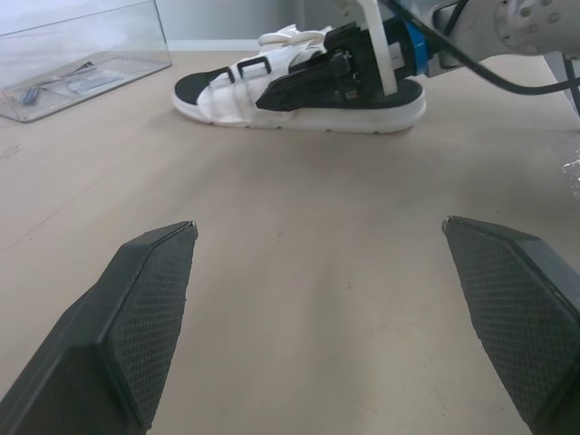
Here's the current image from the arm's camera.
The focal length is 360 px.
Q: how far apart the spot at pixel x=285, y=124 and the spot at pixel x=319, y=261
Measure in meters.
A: 0.177
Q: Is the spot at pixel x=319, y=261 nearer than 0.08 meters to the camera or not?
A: no
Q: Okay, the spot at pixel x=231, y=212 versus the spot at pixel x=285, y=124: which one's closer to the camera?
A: spot at pixel x=231, y=212
